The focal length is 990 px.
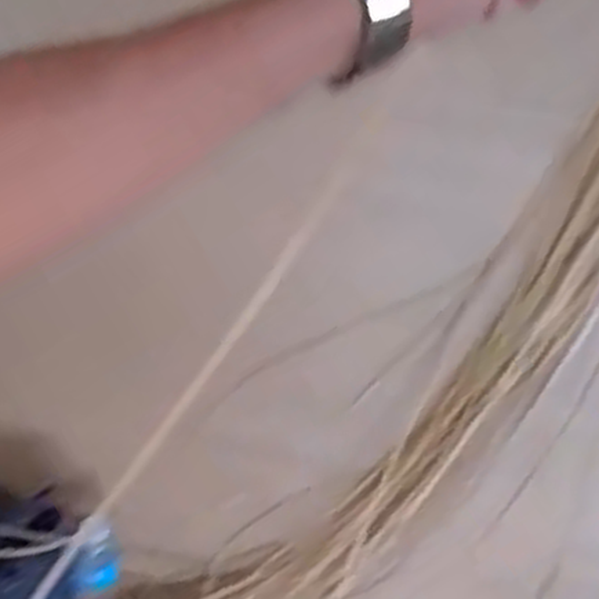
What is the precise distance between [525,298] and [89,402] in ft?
1.764

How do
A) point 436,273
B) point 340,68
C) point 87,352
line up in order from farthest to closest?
point 87,352 > point 436,273 > point 340,68

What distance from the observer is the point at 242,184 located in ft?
3.678

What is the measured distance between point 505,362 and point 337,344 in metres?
0.177

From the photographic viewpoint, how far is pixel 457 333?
1.092 meters

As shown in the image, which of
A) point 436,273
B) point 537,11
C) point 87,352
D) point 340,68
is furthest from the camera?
point 87,352

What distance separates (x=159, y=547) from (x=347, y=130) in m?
0.536

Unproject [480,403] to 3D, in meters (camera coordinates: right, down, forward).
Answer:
(0.188, 0.108, 1.083)

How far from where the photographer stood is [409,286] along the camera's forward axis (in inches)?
42.70

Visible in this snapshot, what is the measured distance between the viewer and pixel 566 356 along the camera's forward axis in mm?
1062

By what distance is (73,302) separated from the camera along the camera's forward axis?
118.4cm

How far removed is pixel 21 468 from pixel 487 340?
1.930 feet

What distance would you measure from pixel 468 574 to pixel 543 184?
442 millimetres

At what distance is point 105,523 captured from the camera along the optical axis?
1.127 m

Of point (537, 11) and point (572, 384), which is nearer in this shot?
point (537, 11)

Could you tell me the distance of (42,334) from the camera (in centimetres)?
119.2

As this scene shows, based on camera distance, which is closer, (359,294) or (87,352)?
(359,294)

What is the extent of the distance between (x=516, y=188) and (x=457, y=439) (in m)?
0.277

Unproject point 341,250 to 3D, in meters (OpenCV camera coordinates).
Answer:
(0.044, -0.054, 1.073)

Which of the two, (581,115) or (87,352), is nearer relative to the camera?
(581,115)

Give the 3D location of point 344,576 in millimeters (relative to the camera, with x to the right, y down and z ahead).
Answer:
(47, 309, 1155)

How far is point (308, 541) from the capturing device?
1181mm

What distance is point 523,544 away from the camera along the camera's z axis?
1.138m
